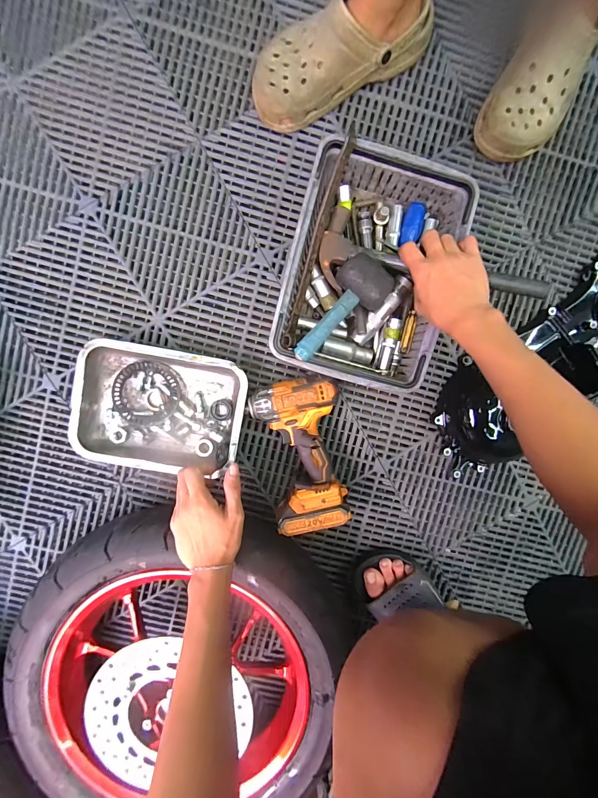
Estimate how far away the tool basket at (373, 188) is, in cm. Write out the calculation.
Edges: (407, 152), (338, 380)
Real span ~ 35.5 cm
Span in pixels = sqrt((407 - 338)**2 + (380 - 152)**2) = 238 px
Focal length ~ 320 px
Depth = focal length * real span / span in pixels = 320 * 35.5 / 238 = 47.7 cm
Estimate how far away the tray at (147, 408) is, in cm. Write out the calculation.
Edges: (71, 393), (242, 422)
Real span ~ 27.7 cm
Span in pixels = sqrt((242 - 71)**2 + (422 - 393)**2) = 173 px
Depth = focal length * real span / span in pixels = 320 * 27.7 / 173 = 51.2 cm
